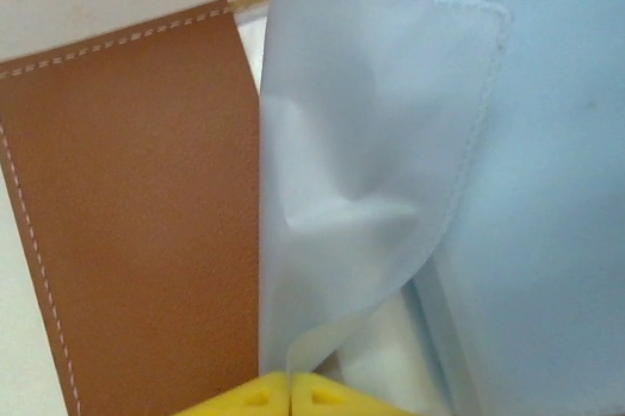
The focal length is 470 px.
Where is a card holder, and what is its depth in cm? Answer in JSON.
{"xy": [128, 238], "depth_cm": 10.5}
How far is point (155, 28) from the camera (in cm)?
10.9
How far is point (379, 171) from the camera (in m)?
0.09
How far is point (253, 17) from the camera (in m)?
0.11
